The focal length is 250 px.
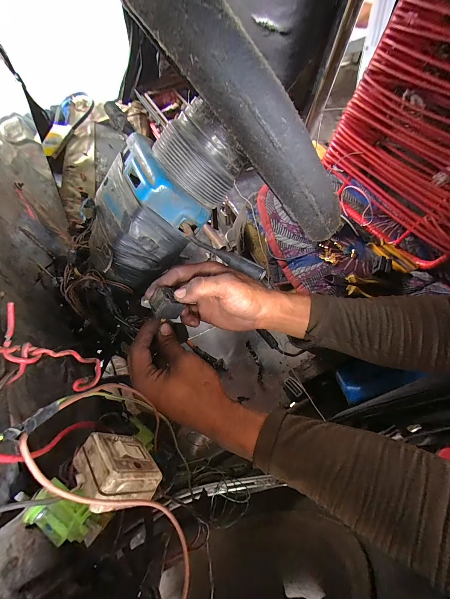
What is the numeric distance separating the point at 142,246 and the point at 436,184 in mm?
557

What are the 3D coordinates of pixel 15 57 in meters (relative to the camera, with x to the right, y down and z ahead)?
(-0.828, -0.956, 0.996)

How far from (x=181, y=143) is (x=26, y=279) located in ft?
0.848

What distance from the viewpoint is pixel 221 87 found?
5.59 inches

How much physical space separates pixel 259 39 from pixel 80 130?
0.767m

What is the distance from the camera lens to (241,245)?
66.3 centimetres

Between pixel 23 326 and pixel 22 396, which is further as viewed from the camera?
pixel 23 326

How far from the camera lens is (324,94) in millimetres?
885

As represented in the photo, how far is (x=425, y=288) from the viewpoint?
526 mm

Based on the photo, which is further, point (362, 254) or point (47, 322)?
point (362, 254)

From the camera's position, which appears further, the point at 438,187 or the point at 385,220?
the point at 385,220

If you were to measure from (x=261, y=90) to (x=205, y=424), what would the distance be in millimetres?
263

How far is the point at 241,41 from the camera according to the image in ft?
0.437

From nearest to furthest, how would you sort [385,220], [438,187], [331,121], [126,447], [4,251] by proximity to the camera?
[126,447], [4,251], [438,187], [385,220], [331,121]

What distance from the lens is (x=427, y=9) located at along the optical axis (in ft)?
1.330

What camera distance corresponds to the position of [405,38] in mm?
422

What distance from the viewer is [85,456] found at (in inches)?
6.55

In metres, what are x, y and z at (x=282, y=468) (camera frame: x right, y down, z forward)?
(0.053, 0.157, 0.225)

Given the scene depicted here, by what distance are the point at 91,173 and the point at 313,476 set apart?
1180mm

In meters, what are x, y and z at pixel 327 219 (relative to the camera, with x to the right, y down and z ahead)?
(0.090, -0.070, 0.219)

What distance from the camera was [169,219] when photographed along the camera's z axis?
288mm

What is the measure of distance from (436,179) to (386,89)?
0.656 feet

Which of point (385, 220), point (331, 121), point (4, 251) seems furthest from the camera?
point (331, 121)
